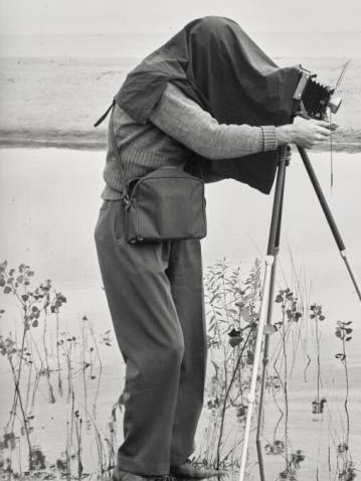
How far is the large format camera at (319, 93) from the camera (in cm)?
466.0
